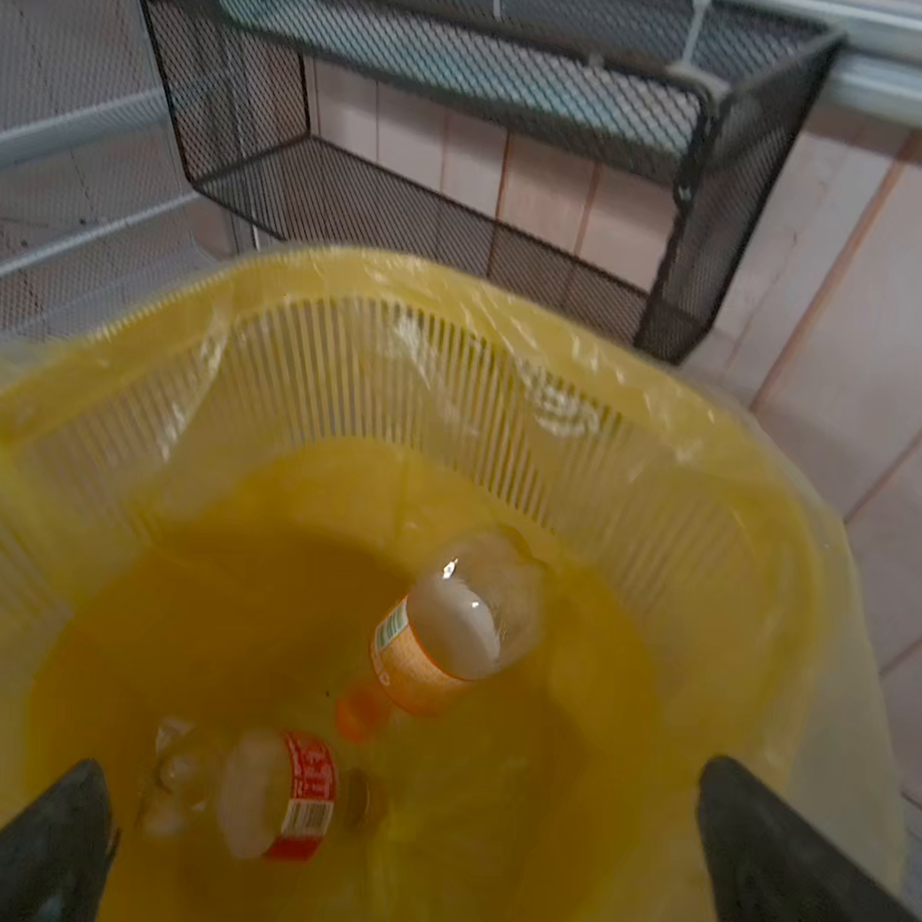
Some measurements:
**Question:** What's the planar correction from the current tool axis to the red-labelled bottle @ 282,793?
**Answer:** 5.8 cm left and 19.4 cm down to line up with the red-labelled bottle @ 282,793.

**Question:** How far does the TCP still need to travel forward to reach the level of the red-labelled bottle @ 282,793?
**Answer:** I'd say 13.7 cm.

